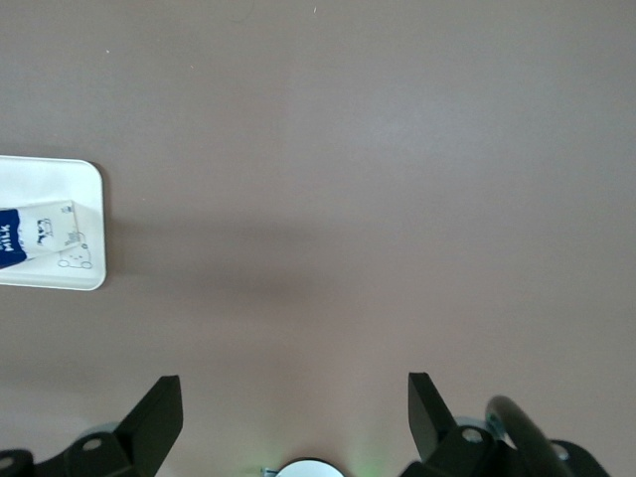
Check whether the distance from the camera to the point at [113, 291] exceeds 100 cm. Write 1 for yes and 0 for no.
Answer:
0
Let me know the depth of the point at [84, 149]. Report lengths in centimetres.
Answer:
62.2 cm, roughly.
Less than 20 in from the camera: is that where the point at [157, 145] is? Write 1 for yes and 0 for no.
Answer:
0
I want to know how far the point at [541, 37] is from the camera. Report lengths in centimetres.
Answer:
It's about 55.1 cm away.
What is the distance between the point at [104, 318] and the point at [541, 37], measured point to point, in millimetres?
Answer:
Best guess: 833 mm.
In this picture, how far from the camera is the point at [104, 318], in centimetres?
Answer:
Its depth is about 67.6 cm.
